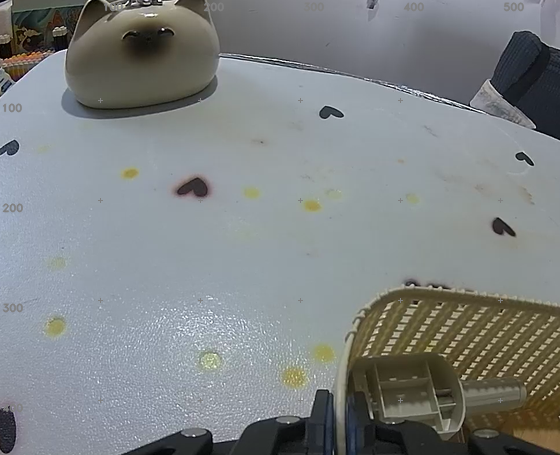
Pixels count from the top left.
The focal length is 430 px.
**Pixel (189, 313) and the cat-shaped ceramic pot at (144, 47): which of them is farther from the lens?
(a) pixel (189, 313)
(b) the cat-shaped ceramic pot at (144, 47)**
b

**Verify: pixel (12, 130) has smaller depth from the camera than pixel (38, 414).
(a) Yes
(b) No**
b

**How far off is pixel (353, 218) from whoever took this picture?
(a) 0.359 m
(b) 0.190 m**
a

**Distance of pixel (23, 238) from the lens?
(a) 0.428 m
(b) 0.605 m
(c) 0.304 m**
c

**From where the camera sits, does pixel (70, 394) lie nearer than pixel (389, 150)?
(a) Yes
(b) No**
a

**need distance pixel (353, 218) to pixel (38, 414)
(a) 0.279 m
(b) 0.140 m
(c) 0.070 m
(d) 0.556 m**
a

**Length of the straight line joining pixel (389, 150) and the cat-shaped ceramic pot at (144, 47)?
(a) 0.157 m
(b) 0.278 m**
b

